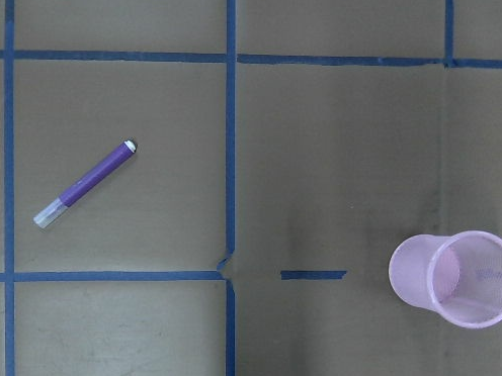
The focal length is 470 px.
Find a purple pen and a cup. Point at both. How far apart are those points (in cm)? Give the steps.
Purple pen: at (126, 150), depth ≈ 50.2 cm
Cup: at (463, 276), depth ≈ 51.8 cm
Difference across the image ≈ 39.4 cm
Depth difference = 51.8 - 50.2 = 1.6 cm
Total distance = √(difference across the image² + depth difference²) = √(39.4² + 1.6²) = 39.4 cm
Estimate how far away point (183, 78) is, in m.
0.513
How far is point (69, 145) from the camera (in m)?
0.508
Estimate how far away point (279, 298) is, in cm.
51.9
